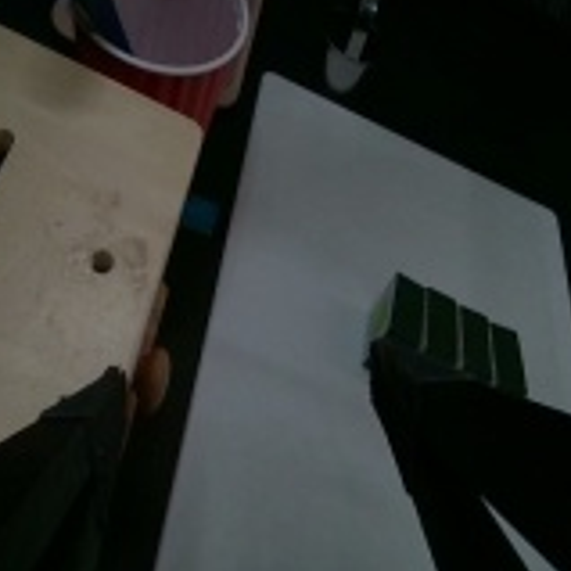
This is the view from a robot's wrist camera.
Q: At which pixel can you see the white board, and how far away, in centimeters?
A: column 353, row 511, 33 centimetres
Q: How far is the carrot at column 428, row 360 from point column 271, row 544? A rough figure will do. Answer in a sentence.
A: This photo doesn't show any carrot.
